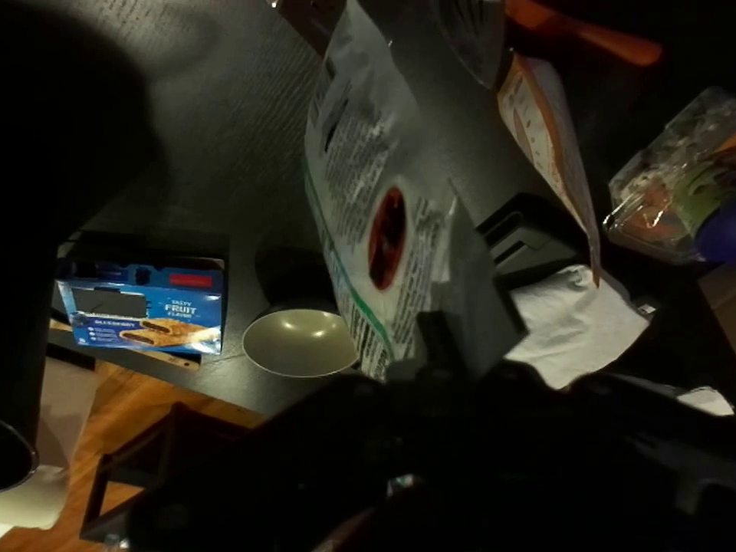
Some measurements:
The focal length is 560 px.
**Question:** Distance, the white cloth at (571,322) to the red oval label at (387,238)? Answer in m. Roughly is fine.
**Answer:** 0.61 metres

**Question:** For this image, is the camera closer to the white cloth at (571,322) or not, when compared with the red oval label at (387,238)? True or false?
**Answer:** False

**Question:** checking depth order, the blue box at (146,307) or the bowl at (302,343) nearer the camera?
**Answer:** The blue box

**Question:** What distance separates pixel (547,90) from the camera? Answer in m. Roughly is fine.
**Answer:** 0.46 metres

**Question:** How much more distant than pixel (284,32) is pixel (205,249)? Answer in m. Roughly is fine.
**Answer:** 0.21 metres

